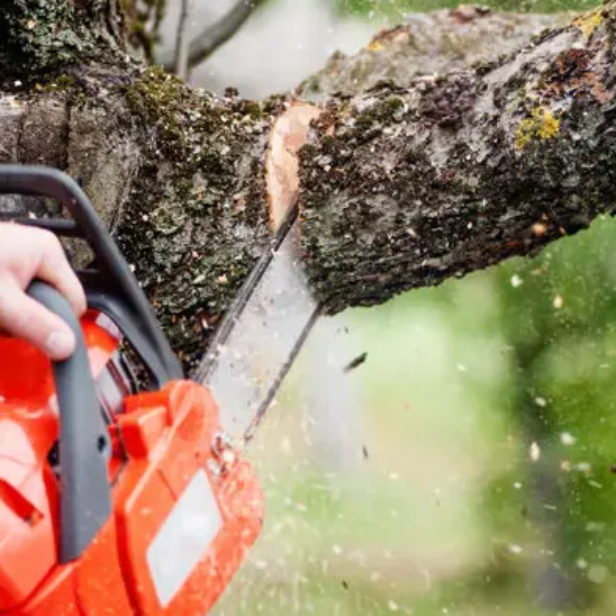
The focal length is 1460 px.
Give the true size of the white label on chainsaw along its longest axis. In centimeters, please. 8.0
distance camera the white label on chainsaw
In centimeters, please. 85.1
